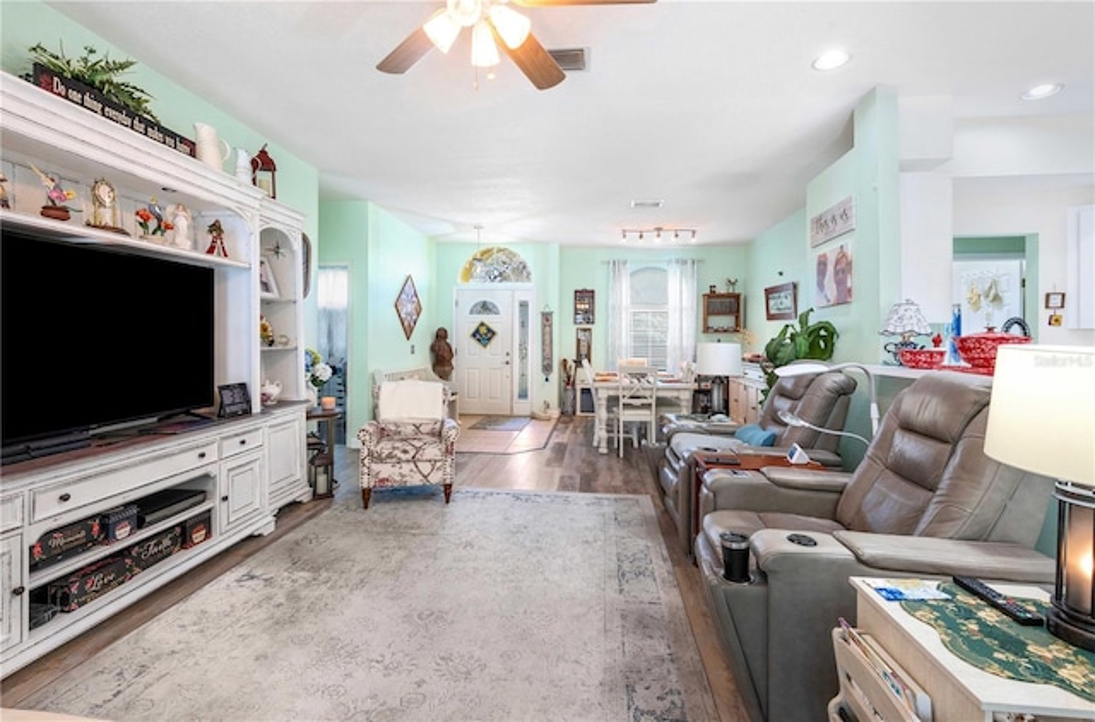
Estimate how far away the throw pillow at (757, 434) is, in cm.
323.8
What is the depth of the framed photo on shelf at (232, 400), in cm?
292.8
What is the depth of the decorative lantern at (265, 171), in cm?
336.3
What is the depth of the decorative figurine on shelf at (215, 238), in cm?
294.7
